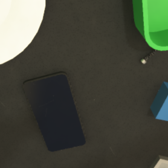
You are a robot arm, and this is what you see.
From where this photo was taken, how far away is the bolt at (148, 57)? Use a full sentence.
The distance from the camera to the bolt at (148, 57) comes out to 45.5 cm.
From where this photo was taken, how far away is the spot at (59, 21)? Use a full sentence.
The distance from the camera to the spot at (59, 21) comes out to 42.0 cm.
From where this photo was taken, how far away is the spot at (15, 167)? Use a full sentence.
The distance from the camera to the spot at (15, 167) comes out to 55.3 cm.
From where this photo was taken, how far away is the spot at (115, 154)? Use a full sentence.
The distance from the camera to the spot at (115, 154) comes out to 55.7 cm.
